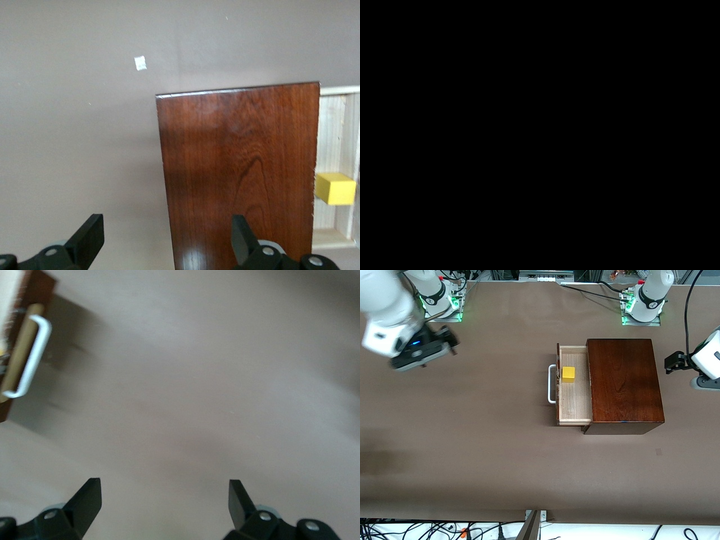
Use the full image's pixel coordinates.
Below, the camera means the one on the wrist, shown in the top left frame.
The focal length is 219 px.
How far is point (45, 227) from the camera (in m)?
0.629
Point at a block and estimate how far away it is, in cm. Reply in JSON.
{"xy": [335, 188], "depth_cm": 41.4}
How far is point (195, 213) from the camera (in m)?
0.382
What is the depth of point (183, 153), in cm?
35.9
